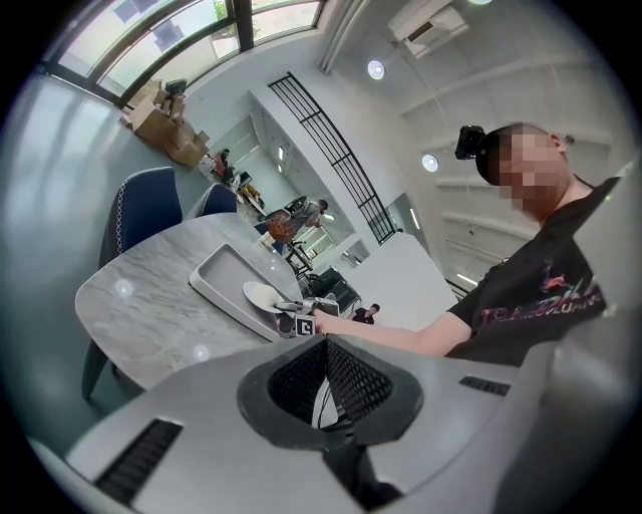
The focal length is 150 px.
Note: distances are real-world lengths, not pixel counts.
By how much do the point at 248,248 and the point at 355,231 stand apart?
4202mm

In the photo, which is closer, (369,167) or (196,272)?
(196,272)

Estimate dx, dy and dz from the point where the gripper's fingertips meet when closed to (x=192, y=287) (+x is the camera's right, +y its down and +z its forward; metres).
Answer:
(-0.298, 0.011, 0.160)

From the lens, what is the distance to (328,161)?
148.92 inches

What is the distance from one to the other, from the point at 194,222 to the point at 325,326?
543 mm

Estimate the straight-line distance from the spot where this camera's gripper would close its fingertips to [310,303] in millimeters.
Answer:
304

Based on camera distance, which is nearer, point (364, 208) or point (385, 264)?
point (385, 264)

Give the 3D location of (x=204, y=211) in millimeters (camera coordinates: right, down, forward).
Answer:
(-578, -229, 606)

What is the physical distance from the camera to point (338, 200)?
13.741 ft

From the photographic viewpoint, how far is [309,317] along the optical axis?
1.138 ft

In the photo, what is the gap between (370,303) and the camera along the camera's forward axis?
3148 millimetres

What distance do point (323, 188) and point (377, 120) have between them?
109.39 inches

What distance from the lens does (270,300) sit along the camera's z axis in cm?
44.4

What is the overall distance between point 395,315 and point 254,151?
706.5cm

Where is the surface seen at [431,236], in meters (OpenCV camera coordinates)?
(4.269, -0.880, 5.258)

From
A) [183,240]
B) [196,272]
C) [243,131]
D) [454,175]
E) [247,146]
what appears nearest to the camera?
[196,272]

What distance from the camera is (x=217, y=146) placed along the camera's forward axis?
11.868ft

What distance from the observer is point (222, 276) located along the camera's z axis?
0.38m

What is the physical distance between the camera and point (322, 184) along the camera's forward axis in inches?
160.24

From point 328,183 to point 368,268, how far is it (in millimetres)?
2594

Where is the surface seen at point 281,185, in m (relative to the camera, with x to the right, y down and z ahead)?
(-1.714, -2.959, 5.653)

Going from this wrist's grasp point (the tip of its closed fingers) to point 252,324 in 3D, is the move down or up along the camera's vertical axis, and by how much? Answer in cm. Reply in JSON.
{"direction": "down", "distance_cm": 11.4}

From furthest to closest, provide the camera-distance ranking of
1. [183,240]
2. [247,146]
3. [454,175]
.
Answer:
[247,146] > [454,175] > [183,240]

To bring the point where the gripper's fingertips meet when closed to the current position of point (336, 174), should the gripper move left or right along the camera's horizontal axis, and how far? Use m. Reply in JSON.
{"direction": "right", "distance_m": 0.346}

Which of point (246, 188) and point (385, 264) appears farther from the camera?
point (246, 188)

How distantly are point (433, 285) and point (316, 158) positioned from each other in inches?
165.56

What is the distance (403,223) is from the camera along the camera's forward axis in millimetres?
5246
